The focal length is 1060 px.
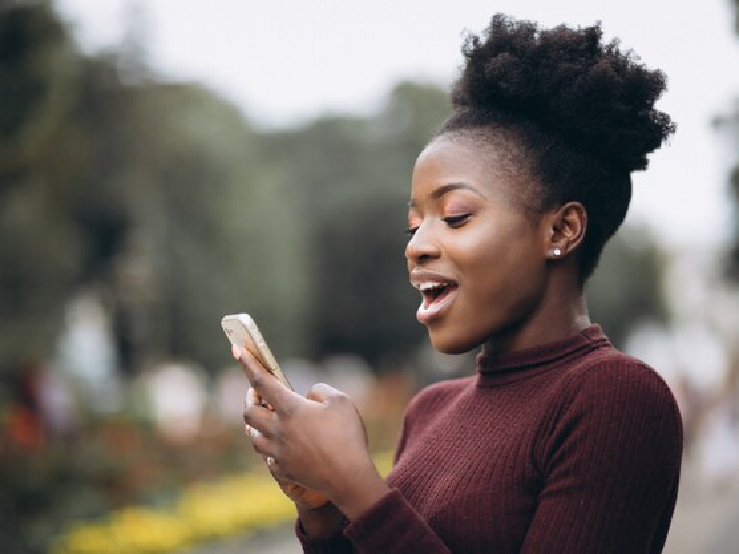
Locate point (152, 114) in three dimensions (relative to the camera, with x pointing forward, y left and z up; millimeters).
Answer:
(22545, 4640, 3463)

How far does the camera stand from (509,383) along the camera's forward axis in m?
1.90

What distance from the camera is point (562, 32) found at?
186cm

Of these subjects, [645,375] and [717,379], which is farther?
[717,379]

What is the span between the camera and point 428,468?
1891 mm

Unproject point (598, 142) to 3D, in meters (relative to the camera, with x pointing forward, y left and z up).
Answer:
(1.83, -0.40, 0.23)

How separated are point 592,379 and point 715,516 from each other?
10670 mm

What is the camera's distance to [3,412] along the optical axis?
10658 mm

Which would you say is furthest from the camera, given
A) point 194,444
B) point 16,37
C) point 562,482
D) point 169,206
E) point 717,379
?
point 169,206

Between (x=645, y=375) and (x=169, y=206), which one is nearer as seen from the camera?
(x=645, y=375)

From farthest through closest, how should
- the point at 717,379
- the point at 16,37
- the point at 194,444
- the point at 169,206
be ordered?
the point at 169,206 > the point at 717,379 > the point at 194,444 > the point at 16,37

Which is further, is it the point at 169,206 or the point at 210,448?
the point at 169,206

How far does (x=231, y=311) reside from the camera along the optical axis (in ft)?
102

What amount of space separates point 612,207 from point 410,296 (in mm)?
37837

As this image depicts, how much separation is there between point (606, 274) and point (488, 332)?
51.5 meters

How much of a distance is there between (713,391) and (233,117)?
24.3 m

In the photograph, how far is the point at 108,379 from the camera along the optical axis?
2248cm

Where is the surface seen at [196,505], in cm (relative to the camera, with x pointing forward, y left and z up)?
(1088, 179, -236)

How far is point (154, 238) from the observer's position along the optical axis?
1138 inches

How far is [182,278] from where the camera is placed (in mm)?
30386

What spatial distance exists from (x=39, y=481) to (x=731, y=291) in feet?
36.5

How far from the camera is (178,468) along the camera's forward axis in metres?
12.6

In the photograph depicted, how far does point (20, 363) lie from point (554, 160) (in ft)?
49.7
